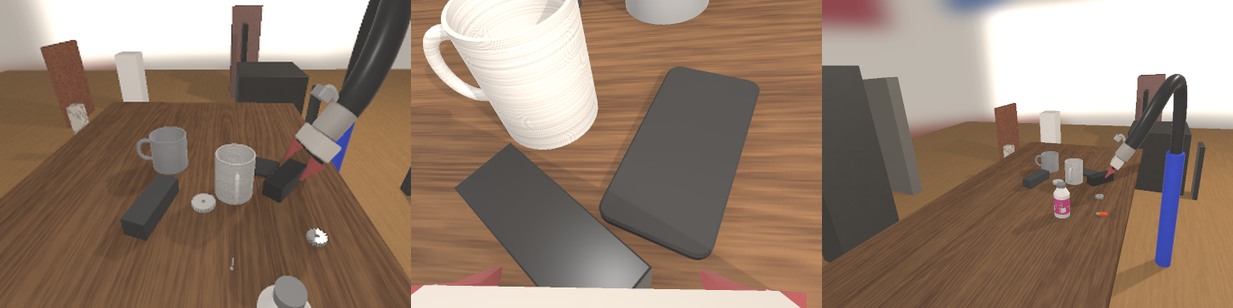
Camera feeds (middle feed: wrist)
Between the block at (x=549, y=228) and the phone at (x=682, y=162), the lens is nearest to the block.
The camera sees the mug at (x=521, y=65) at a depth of 16 centimeters.
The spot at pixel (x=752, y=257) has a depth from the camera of 17 centimeters.
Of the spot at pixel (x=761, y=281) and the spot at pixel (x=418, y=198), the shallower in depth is the spot at pixel (x=761, y=281).
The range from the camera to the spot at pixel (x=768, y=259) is 17 centimeters.
